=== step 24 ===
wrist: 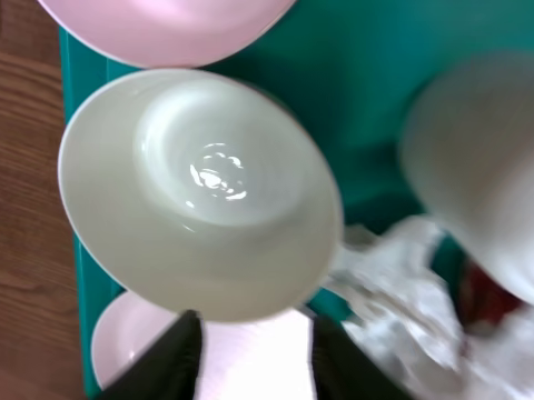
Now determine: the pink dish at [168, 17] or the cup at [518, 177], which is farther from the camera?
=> pink dish
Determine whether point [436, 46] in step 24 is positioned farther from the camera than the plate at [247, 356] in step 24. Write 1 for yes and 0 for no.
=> 0
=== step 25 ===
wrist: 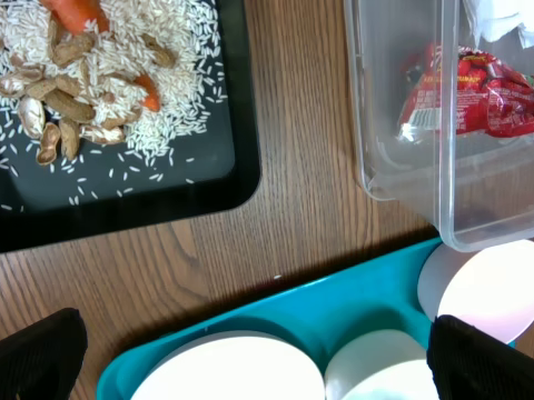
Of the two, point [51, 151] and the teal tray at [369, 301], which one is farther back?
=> teal tray at [369, 301]
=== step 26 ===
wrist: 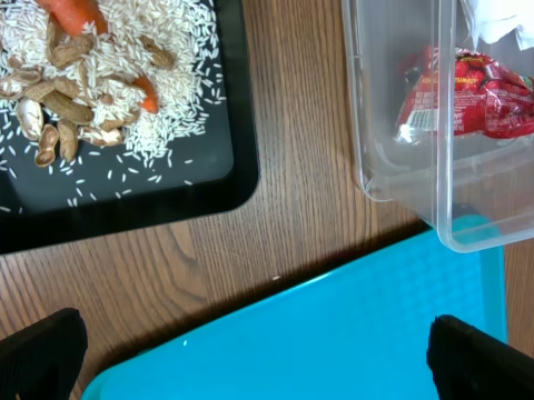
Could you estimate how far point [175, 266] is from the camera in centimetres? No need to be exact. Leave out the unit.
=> 29
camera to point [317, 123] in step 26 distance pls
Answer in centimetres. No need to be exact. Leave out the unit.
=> 28
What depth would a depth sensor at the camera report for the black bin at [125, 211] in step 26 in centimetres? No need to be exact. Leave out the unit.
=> 25
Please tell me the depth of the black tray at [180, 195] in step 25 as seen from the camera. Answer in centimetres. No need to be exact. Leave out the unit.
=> 26
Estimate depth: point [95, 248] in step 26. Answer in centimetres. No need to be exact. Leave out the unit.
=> 26
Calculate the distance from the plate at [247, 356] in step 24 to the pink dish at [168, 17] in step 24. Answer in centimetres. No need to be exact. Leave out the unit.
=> 20
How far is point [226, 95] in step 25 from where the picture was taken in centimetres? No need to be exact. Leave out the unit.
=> 25
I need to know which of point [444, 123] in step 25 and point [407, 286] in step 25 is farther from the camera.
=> point [407, 286] in step 25
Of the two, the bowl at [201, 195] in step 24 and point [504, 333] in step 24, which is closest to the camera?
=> point [504, 333] in step 24
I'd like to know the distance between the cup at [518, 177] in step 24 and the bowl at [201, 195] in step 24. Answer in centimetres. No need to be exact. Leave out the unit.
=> 14
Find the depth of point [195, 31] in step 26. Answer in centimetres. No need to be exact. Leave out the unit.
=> 23
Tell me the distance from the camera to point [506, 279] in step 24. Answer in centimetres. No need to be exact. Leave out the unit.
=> 10
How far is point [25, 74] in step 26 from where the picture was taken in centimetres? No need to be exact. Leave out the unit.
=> 21
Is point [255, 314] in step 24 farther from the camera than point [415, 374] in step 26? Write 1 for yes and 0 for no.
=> 0
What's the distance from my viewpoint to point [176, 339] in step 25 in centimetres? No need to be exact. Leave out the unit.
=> 30
